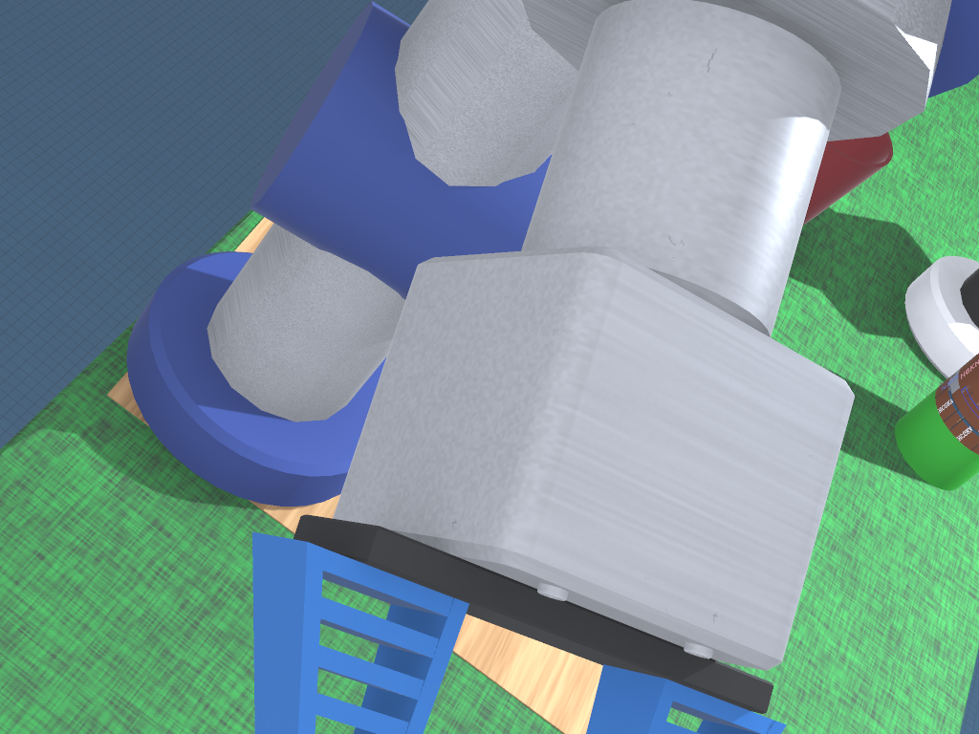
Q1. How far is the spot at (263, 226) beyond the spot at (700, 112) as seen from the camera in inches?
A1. 25.6

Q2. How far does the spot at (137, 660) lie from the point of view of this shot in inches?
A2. 29.0

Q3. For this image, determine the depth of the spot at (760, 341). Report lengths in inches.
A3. 11.5

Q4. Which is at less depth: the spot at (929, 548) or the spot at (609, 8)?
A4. spot at (609, 8)

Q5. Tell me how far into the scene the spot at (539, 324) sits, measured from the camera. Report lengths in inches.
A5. 10.9

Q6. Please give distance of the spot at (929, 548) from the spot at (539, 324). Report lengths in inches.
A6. 34.5

